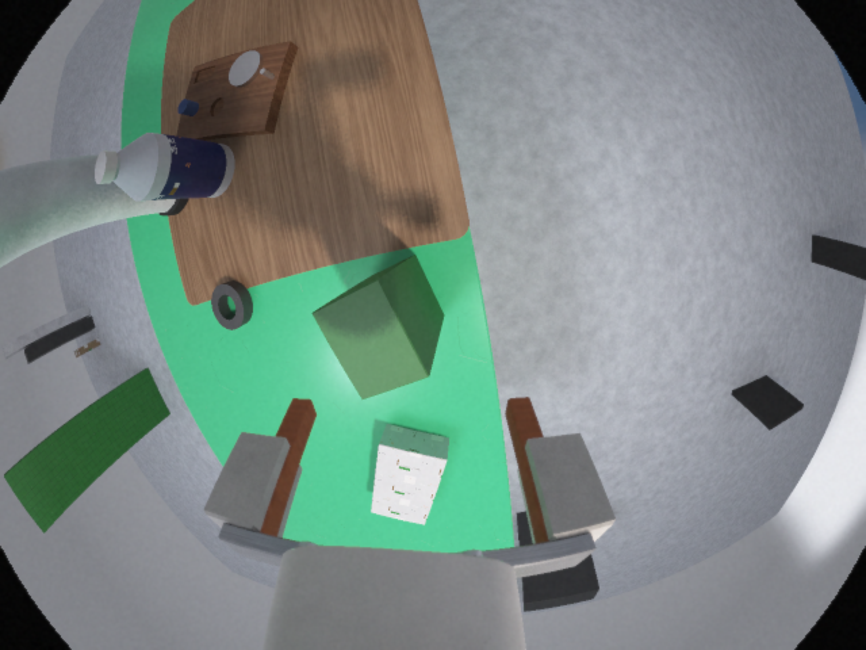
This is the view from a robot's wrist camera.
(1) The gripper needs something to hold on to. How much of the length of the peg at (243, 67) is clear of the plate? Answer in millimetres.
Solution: 7 millimeters.
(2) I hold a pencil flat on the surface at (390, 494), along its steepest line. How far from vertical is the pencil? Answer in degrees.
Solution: 90 deg.
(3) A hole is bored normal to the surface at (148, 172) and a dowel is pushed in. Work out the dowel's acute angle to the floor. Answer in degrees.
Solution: 33 deg.
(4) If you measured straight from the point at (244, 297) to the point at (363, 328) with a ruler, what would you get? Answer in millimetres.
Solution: 225 millimeters.
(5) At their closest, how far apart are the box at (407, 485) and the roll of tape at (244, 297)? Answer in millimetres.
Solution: 215 millimeters.
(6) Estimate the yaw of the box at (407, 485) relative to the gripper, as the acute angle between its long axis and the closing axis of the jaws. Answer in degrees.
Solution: 78 deg.
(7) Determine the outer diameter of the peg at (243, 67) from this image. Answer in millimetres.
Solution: 47 millimeters.
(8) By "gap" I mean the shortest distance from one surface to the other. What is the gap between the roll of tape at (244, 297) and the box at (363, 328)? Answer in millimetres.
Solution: 160 millimeters.
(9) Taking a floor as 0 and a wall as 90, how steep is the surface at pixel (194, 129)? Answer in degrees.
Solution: 0 deg.
